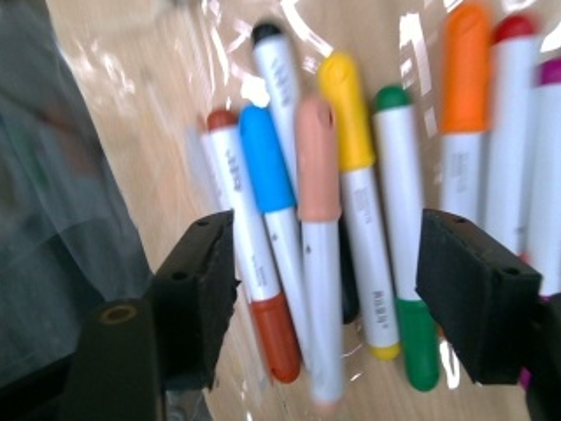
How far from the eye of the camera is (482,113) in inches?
5.44

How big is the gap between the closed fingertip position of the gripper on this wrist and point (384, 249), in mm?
58

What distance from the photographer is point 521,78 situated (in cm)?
13.2

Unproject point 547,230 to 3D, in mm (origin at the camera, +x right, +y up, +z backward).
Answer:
(102, -8, -140)

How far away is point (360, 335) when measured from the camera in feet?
0.605

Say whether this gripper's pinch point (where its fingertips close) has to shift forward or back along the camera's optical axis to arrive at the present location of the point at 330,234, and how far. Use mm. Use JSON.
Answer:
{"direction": "forward", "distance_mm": 45}

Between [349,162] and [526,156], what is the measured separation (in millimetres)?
66

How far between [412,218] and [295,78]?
2.94 inches

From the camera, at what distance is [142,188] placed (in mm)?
199

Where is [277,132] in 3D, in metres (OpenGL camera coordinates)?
(-0.001, 0.033, -0.160)

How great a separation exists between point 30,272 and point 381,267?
19.0 cm

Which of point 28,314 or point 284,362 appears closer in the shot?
point 284,362

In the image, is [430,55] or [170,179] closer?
[430,55]

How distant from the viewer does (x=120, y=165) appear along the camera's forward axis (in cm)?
19.9

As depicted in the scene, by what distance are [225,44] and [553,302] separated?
157 millimetres

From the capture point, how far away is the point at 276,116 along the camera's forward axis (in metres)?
0.158

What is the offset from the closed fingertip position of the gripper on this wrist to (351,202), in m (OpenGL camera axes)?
(0.016, 0.010, -0.045)

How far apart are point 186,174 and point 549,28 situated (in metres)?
0.164

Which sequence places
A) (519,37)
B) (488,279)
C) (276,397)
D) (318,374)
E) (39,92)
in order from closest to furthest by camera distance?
1. (488,279)
2. (519,37)
3. (318,374)
4. (276,397)
5. (39,92)

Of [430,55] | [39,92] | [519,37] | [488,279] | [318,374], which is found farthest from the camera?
[39,92]

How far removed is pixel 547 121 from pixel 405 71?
56 millimetres

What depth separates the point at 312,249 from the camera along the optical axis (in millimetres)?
161

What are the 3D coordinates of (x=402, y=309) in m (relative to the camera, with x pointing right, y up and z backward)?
(0.052, -0.043, -0.161)

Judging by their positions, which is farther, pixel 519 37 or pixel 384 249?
pixel 384 249

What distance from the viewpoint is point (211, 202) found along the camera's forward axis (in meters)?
0.190

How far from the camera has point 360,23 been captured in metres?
0.155

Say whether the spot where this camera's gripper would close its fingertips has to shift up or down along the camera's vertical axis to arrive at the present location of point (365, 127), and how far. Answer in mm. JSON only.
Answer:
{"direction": "up", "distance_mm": 40}
